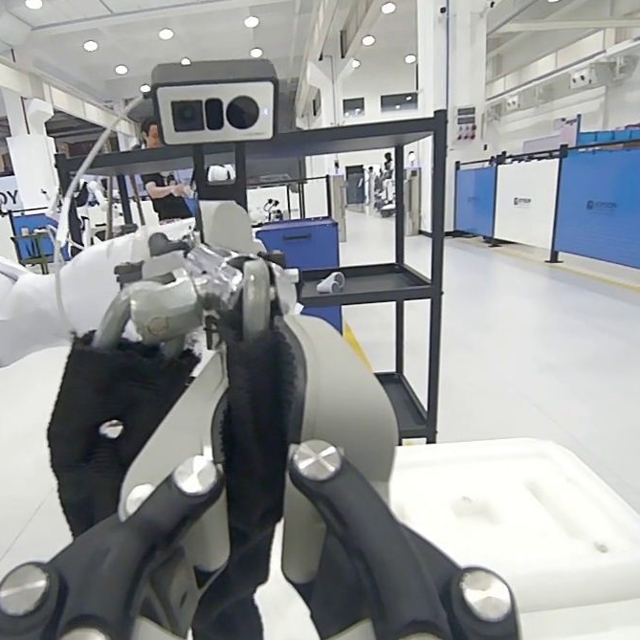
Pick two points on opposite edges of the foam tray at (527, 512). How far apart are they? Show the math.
Physical span: about 25.1 cm
Opposite edges: (431, 445), (633, 597)
Span in pixels = sqrt((633 - 431)^2 + (597 - 445)^2) = 253 px
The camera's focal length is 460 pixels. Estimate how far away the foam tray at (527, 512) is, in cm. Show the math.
Depth = focal length * physical span / span in pixels = 460 * 25.1 / 253 = 45.6 cm
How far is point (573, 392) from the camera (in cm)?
200.0
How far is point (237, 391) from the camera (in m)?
0.11
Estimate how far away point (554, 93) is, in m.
5.27
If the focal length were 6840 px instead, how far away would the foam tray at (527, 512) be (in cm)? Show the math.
Depth = focal length * physical span / span in pixels = 6840 * 25.1 / 253 = 678.6 cm
